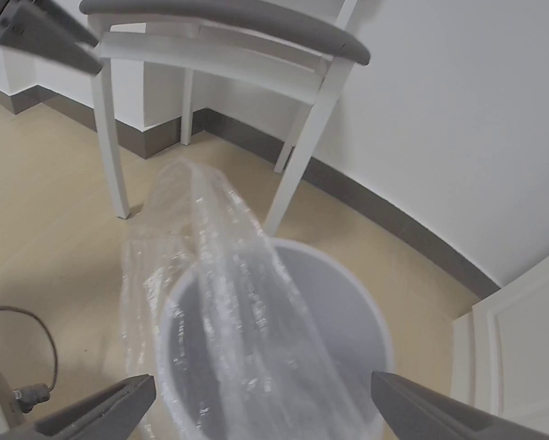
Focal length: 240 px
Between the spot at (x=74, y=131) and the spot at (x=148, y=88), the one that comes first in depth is the spot at (x=148, y=88).
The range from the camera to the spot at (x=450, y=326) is 575 mm.
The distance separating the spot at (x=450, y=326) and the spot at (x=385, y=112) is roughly 649 mm.
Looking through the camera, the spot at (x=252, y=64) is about 270 mm away.
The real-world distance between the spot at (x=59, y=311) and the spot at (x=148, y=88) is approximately 561 mm.
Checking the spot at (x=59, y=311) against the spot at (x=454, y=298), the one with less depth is the spot at (x=59, y=311).
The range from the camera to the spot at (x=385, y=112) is 594 mm.
